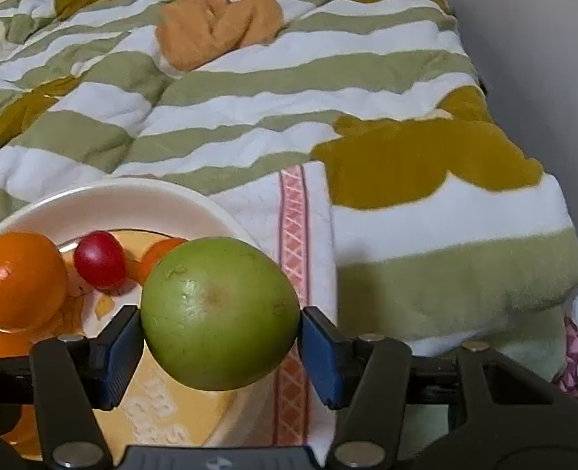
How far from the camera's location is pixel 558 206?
1.262 feet

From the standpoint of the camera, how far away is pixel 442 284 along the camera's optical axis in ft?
1.280

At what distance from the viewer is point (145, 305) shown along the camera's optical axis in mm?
130

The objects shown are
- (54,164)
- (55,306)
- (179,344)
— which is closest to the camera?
(179,344)

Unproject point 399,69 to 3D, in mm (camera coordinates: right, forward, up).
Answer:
(164, 651, 233)

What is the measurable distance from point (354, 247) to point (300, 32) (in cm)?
47.2

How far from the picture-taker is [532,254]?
375 mm

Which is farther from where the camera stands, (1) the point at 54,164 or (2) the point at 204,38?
(2) the point at 204,38

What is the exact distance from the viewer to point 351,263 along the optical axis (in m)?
0.414

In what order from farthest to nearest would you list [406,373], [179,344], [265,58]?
1. [265,58]
2. [179,344]
3. [406,373]

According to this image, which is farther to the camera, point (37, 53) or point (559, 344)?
point (37, 53)

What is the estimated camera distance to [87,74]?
674 mm

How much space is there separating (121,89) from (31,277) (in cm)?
50.5

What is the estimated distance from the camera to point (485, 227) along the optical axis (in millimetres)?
385

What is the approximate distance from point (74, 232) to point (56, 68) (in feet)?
2.072

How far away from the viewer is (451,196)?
0.398 metres

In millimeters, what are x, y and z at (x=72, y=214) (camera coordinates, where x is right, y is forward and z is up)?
(-134, 277, 12)

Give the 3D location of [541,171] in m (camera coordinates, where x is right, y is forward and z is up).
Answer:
(0.243, 0.411, 0.055)

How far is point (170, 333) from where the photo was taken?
0.122 metres

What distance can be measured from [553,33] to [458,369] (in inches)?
29.73

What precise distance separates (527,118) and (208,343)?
856 mm

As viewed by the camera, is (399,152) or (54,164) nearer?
(399,152)

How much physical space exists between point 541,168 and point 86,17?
908 millimetres
